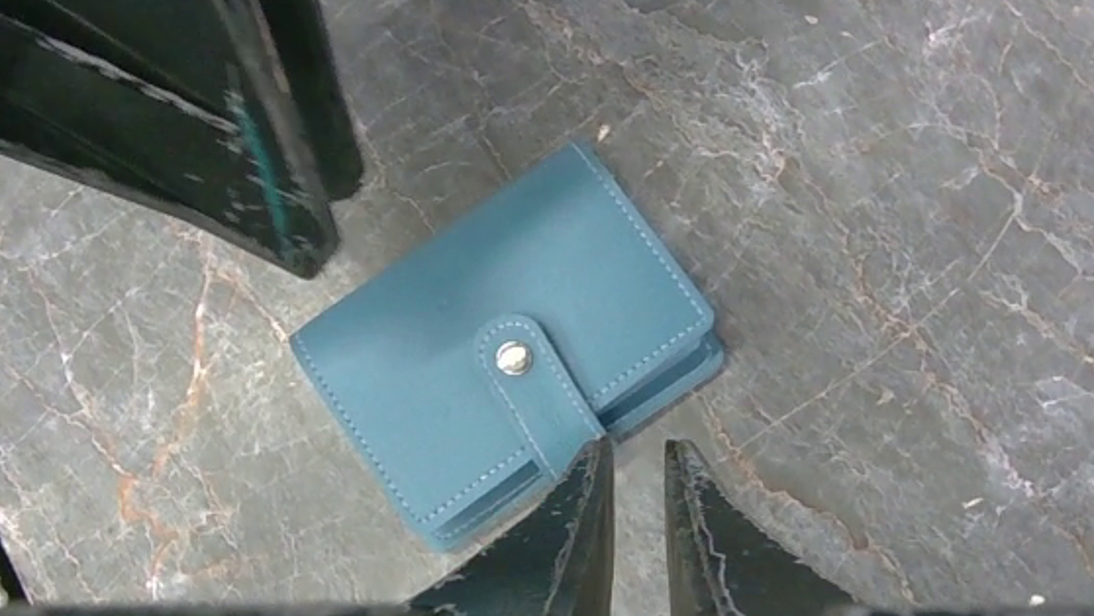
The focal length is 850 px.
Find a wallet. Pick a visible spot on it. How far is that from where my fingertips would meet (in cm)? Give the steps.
Where the fingertips would meet: at (637, 457), depth ≈ 15.0 cm
Wallet: at (526, 338), depth ≈ 23.5 cm
Ahead = object depth - fingertip depth = 23.5 - 15.0 = 8.5 cm
Right of the fingertips ≈ -3.2 cm
Down from the fingertips ≈ -2.3 cm
Total distance = sqrt(ahead^2 + right^2 + down^2) = sqrt(8.5^2 + (-3.2)^2 + (-2.3)^2) = 9.4 cm
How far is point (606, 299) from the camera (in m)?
0.240
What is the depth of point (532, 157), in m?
0.266
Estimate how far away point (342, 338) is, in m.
0.242
